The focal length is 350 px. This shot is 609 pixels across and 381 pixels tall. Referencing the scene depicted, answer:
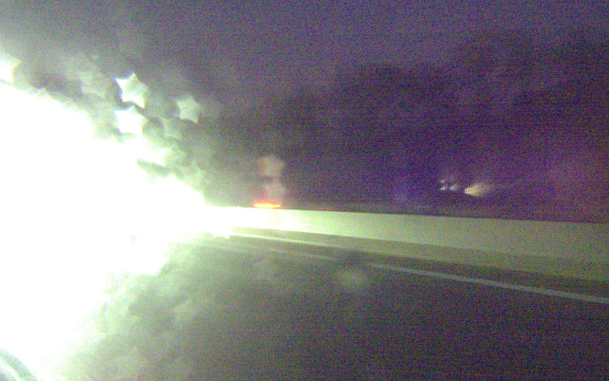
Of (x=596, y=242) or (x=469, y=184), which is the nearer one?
(x=596, y=242)

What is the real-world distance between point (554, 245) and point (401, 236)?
9.16 feet

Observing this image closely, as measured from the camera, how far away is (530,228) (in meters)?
6.49

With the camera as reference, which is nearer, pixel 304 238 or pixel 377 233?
pixel 377 233

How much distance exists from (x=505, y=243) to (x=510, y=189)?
28.0m

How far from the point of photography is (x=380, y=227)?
8389mm

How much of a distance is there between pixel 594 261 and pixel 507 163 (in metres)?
28.7

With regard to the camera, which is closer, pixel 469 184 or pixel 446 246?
pixel 446 246

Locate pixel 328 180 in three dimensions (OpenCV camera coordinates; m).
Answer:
(2.98, -1.26, 44.33)

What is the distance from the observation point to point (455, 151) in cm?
3816

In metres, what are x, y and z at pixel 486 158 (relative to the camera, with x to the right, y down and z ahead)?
(18.33, -3.15, 36.23)

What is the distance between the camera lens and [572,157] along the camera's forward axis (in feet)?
102

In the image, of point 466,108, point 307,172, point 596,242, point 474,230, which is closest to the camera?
point 596,242

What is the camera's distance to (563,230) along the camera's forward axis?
615 cm

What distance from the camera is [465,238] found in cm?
715

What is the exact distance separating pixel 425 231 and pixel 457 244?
2.26 ft

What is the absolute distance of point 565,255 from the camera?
6099 millimetres

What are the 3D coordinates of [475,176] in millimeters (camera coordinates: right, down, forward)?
(16728, -1380, 34969)

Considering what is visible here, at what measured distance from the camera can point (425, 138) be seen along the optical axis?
1877 inches

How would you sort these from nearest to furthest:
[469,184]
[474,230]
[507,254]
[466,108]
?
[507,254]
[474,230]
[469,184]
[466,108]

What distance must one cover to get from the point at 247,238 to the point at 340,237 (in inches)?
131

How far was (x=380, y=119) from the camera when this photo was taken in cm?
4339

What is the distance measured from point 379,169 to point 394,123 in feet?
35.3
